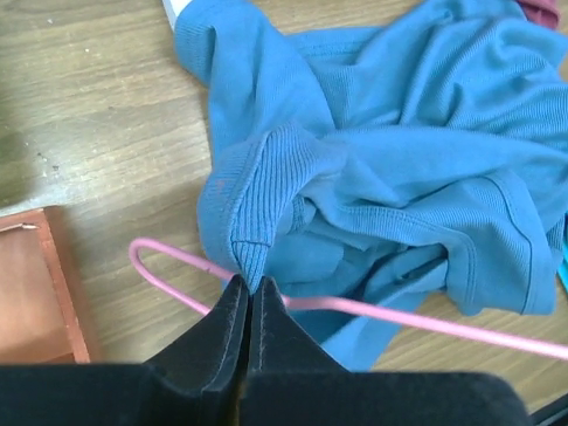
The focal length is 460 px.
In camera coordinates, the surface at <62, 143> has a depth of 26.8 centimetres.
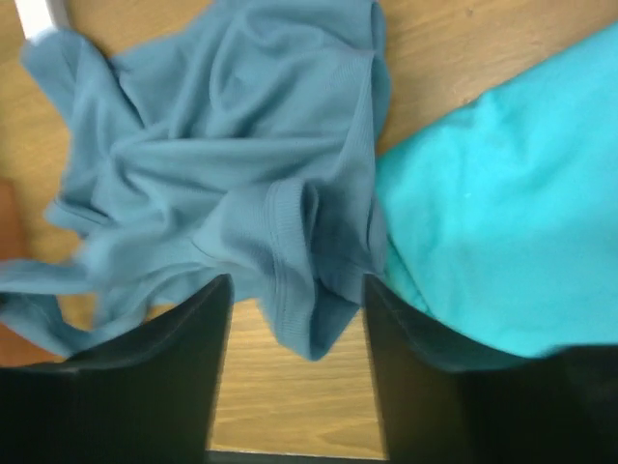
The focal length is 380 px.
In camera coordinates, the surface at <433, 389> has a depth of 6.3 centimetres.
